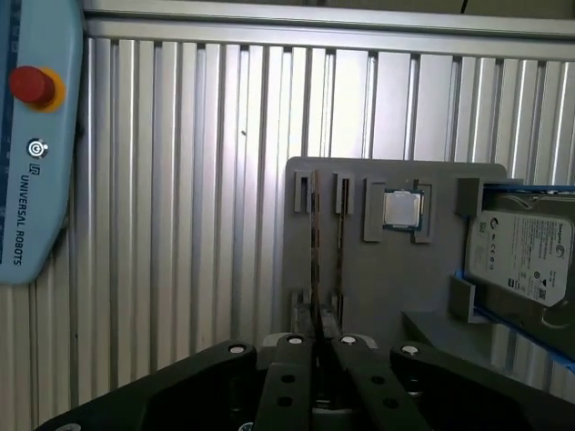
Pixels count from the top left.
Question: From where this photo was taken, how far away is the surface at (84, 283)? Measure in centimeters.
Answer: 34.4 cm

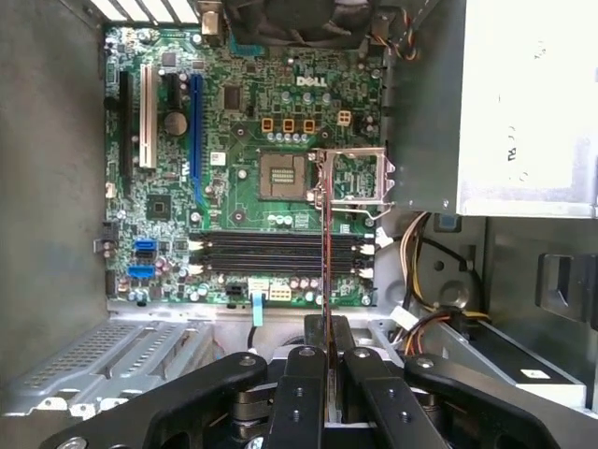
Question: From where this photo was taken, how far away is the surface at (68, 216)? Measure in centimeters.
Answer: 28.1 cm

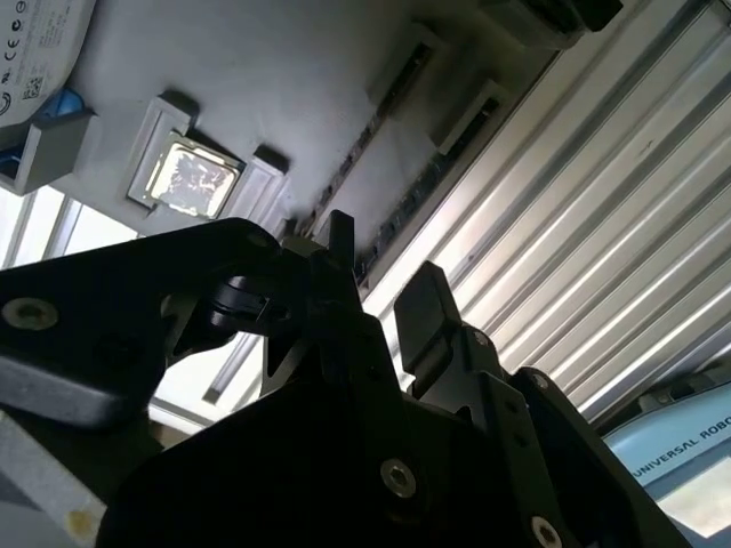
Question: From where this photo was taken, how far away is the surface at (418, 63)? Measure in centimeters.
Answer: 18.0 cm

